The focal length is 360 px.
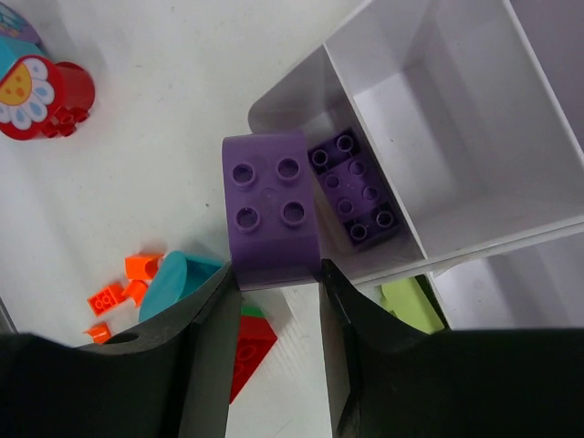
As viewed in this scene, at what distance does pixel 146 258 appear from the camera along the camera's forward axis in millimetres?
256

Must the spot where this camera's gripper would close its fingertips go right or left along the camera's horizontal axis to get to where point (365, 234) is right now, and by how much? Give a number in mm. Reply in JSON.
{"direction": "right", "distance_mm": 43}

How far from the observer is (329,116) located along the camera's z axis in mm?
220

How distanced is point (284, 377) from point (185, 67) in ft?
0.742

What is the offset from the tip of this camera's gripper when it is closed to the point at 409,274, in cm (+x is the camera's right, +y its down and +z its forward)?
(5.0, 0.1, -0.8)

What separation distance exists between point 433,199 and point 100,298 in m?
0.246

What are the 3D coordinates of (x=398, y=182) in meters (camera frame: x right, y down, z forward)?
(0.063, -0.024, 0.218)

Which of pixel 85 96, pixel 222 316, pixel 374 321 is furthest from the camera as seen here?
pixel 85 96

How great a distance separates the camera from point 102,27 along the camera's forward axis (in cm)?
25.6

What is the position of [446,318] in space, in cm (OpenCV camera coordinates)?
(7.8, 4.9, 18.2)

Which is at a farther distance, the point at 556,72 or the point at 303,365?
the point at 303,365

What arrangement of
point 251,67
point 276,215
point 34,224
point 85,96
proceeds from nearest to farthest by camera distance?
point 276,215
point 251,67
point 85,96
point 34,224

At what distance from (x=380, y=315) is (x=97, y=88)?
0.884 ft

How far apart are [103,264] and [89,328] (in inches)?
2.23

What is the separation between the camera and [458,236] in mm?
140

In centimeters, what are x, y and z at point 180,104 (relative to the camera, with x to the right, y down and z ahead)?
(-7.9, -8.1, 24.9)

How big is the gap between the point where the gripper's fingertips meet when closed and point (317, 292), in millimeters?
100

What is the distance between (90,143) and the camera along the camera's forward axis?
0.269 meters

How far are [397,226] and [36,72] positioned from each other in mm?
247

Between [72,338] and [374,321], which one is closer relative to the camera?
[374,321]

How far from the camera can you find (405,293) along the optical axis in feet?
0.616

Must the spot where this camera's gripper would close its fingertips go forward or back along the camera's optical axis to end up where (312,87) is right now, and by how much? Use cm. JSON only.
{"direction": "forward", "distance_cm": 2.0}

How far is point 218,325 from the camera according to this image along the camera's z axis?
0.099m

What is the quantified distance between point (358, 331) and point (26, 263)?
0.325 metres

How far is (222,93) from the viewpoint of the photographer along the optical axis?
24.1 centimetres

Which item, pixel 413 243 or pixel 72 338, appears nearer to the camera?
pixel 413 243

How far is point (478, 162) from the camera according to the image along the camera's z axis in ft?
0.635
